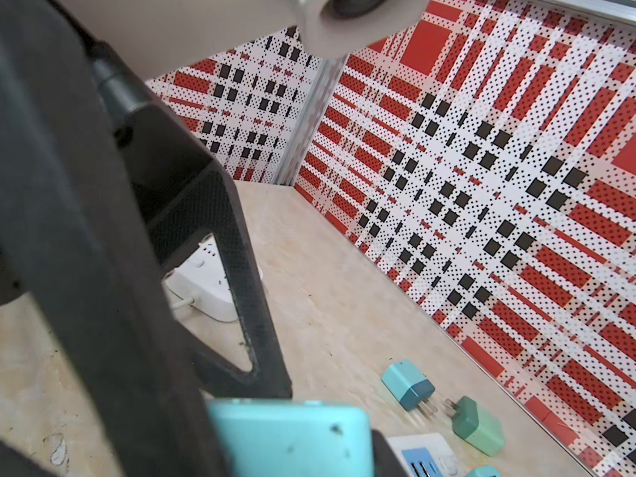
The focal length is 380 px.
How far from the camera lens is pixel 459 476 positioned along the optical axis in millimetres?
357

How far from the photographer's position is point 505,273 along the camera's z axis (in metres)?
0.641

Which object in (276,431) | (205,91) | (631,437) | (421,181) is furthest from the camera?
(421,181)

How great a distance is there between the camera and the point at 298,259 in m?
0.601

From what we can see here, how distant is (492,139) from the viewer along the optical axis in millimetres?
642

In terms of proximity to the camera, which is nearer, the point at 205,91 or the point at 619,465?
the point at 619,465

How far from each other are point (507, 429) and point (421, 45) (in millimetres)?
579

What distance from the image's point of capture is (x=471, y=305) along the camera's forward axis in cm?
67.6

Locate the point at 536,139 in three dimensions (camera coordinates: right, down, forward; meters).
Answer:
(0.310, -0.135, 0.603)

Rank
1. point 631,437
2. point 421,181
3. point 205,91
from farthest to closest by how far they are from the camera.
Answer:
1. point 421,181
2. point 205,91
3. point 631,437

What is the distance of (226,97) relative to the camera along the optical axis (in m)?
0.708

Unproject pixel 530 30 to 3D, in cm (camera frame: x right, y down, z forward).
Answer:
(30.0, -28.1, 60.1)

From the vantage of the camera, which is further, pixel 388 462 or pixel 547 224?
pixel 547 224

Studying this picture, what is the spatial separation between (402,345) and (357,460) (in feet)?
1.611

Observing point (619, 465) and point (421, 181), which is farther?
point (421, 181)

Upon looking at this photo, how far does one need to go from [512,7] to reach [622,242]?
34.9cm

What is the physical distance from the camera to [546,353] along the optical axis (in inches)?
23.96

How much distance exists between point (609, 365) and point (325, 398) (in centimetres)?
41.2

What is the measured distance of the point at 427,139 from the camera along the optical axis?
2.329 feet

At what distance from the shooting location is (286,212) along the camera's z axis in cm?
73.5

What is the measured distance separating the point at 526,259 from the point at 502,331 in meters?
0.114

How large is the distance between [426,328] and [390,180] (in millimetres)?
275

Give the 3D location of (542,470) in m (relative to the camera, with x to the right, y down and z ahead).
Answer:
(0.254, 0.251, 0.474)
